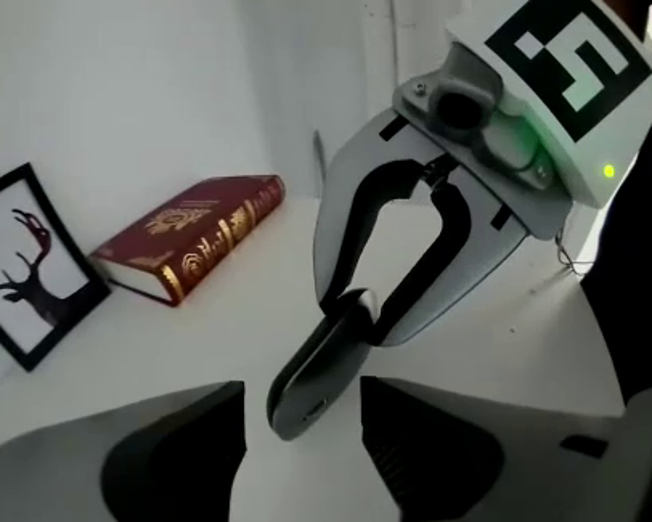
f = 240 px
1. Does point x=374, y=154 sit beyond the 7 centimetres mark from the camera? Yes or no?
yes
2. Please tell me whether point x=212, y=280 or point x=232, y=145 is farther from the camera. Reply in plain English.
Farther: point x=232, y=145
3. Say the depth of point x=408, y=97. Reply in plain English.
About 12 centimetres from the camera.
4. Work out whether point x=464, y=187 or point x=452, y=344 is the more distant one. Reply in plain English.
Point x=452, y=344, by depth.
5. At what distance from the camera does point x=358, y=97 appear? Reply in plain English.
73 centimetres or so.
